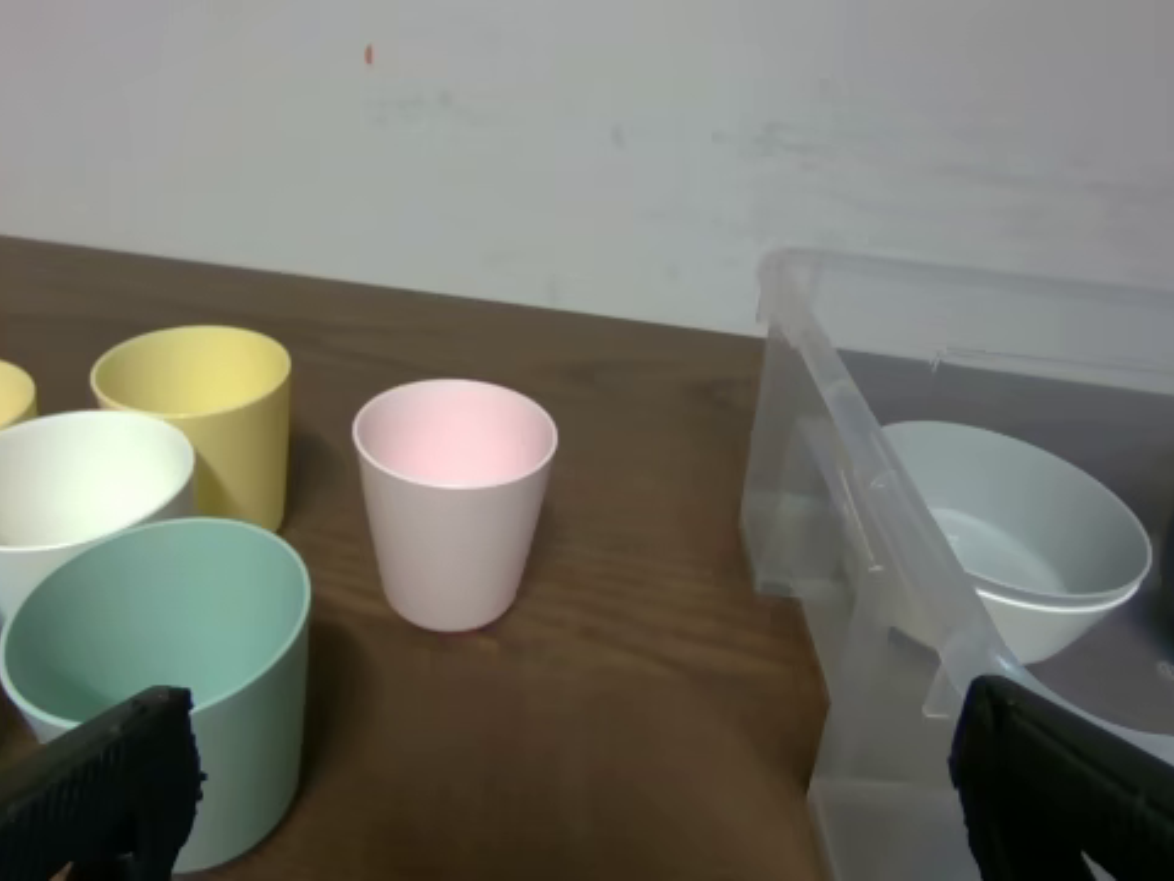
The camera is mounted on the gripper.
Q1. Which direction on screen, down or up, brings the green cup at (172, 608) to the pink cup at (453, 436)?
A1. up

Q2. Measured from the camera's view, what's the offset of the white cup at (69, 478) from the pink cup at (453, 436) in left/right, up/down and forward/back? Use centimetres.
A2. left: 13.5 cm, down: 1.6 cm and back: 5.1 cm

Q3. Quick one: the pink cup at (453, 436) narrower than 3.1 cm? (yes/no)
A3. no

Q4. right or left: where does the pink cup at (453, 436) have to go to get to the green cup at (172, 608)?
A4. left

